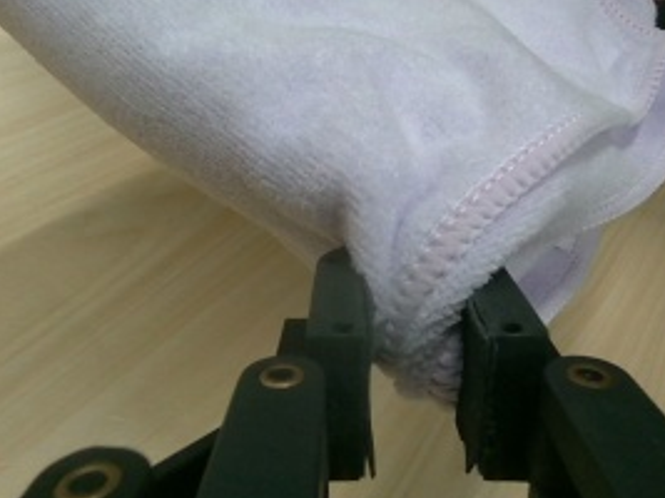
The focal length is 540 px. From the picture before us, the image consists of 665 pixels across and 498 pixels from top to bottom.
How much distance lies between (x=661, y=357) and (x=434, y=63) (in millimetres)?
241

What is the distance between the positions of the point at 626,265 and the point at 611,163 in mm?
229

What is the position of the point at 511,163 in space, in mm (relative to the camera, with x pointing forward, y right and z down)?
(94, 32, -15)

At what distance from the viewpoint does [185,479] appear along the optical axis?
0.215 ft

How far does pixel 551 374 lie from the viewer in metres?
0.069

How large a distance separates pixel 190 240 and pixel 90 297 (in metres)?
0.049

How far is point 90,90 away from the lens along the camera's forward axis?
11.6 centimetres

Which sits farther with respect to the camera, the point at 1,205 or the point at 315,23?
the point at 1,205

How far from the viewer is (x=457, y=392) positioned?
93mm

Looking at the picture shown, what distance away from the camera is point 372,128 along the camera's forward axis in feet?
0.323

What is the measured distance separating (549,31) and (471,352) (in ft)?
0.309

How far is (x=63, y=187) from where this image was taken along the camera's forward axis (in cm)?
24.6

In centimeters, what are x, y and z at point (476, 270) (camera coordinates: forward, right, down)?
(9.1, 2.5, 0.4)

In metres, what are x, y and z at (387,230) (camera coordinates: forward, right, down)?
(0.094, 0.010, -0.003)

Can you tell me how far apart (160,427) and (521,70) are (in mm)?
166

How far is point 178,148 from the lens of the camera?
4.50 inches

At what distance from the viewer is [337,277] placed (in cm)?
9.4

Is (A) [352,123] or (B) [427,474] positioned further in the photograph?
(B) [427,474]

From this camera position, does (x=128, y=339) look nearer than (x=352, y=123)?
No

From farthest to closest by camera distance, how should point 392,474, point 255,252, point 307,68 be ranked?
point 255,252, point 392,474, point 307,68

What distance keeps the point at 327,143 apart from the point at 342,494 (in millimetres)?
146

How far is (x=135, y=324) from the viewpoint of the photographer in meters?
0.216

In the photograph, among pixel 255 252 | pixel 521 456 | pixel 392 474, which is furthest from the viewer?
pixel 255 252
